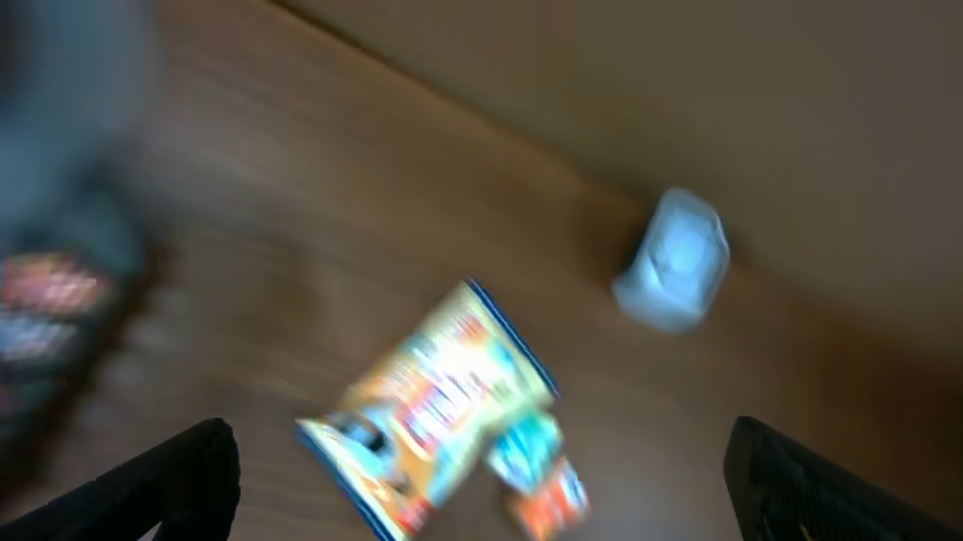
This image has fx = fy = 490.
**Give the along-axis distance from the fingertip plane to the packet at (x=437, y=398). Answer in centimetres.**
29.2 centimetres ahead.

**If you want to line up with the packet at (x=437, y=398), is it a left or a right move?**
My answer: left.

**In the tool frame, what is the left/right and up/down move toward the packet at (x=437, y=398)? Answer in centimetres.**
Move the gripper 4.3 centimetres to the left and 24.0 centimetres down.

